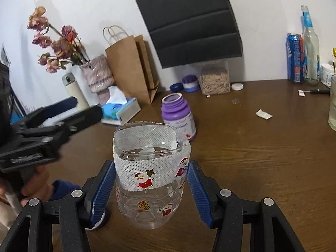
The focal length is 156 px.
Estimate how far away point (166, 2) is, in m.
0.331
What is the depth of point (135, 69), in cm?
54.8
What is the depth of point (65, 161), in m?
0.452
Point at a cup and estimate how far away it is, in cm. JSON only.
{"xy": [150, 173], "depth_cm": 10.4}
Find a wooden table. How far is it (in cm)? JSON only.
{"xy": [267, 178], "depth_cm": 18.6}
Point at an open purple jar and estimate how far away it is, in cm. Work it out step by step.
Position in the image: (179, 119)
Opposite edges: (163, 121), (192, 113)
Size in pixels = sqrt((192 - 163)^2 + (121 - 113)^2) = 30 px
True size: about 6.1 cm
Distance = focal length * true size / size in pixels = 156 * 6.1 / 30 = 31.7 cm
